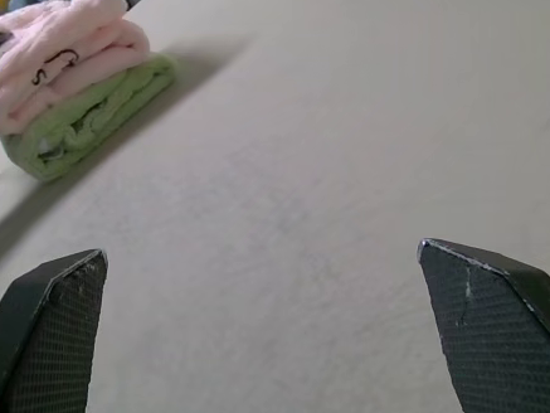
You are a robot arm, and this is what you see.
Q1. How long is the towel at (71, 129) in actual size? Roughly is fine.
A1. 162 mm

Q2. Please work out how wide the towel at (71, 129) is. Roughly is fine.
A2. 44 mm

